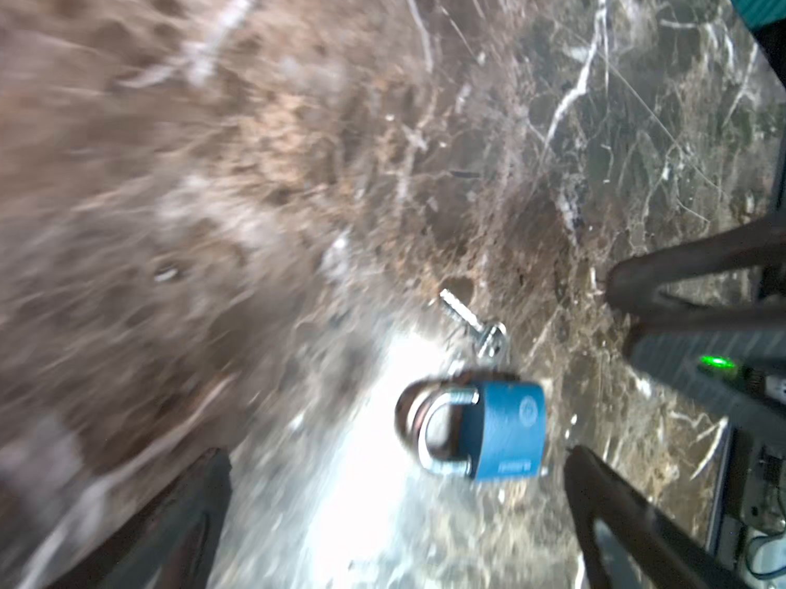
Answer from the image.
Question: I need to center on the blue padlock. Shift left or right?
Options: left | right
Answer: right

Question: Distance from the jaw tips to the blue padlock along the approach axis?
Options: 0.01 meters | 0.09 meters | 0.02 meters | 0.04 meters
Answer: 0.04 meters

